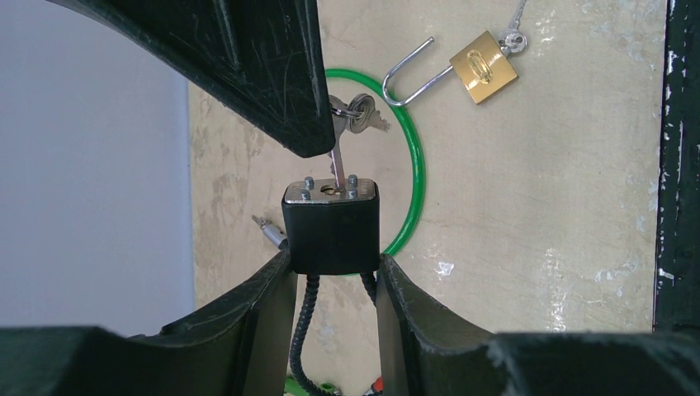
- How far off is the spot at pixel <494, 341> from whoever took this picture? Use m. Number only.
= 0.04
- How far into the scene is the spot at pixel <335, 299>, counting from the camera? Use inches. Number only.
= 19
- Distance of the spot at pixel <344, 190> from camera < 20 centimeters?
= Yes.
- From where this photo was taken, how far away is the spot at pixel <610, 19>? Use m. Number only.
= 0.30
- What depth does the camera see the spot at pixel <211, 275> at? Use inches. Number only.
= 26
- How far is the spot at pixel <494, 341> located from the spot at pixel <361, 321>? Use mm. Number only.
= 453
